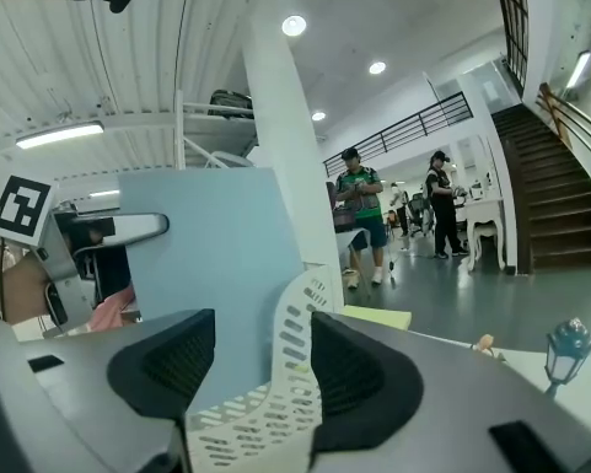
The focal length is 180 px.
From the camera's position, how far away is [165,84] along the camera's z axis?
134.4cm

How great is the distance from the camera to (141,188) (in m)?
0.168

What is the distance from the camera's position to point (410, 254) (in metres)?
3.203

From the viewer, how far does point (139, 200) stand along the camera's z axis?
16.5 centimetres

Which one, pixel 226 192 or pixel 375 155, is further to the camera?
pixel 375 155

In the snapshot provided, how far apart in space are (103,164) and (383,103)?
8.365 m

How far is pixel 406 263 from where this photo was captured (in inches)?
110.54

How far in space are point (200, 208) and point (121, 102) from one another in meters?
2.682

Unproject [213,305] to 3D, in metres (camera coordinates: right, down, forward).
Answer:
(-0.096, 0.085, 0.203)

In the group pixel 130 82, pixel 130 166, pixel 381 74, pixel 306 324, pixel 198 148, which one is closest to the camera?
pixel 306 324

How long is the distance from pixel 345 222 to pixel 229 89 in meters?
1.766

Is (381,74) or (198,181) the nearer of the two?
(198,181)

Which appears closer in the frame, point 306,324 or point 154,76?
point 306,324

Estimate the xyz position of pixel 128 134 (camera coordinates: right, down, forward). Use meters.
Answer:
(-2.553, -1.579, 1.925)

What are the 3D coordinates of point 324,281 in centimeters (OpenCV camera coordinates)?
(4.5, 6.9, 28.4)

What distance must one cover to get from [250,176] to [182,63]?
6.929 ft

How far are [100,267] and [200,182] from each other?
0.166 m

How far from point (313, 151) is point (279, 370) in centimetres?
96.8

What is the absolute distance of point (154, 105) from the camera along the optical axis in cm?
157.2

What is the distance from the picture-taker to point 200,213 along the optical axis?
209 millimetres

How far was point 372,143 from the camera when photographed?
6.294 meters

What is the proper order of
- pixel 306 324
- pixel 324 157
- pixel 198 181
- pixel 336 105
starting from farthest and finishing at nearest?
pixel 324 157 > pixel 336 105 > pixel 306 324 > pixel 198 181

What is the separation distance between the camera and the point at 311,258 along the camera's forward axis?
917 millimetres
